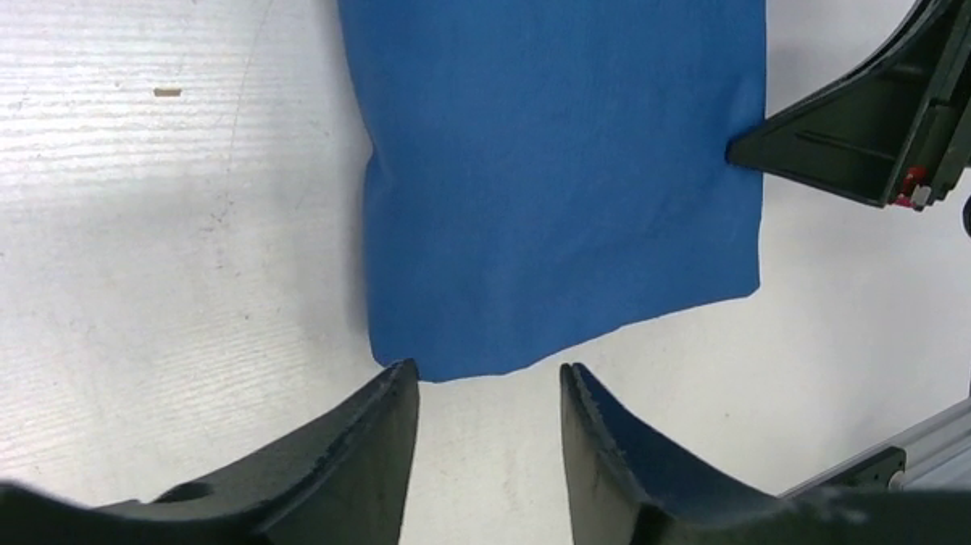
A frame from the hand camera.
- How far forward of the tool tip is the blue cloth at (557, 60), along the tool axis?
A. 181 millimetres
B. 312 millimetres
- A.
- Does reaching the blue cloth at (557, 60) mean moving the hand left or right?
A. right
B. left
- A.
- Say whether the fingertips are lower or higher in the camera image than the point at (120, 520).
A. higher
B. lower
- A.
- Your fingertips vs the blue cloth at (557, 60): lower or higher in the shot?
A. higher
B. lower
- B.
